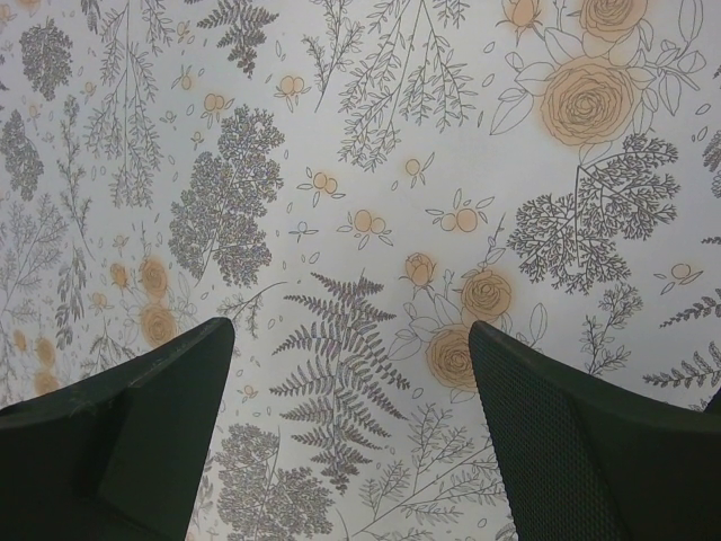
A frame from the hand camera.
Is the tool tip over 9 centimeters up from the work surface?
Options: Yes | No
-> Yes
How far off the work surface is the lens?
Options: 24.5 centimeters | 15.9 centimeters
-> 24.5 centimeters
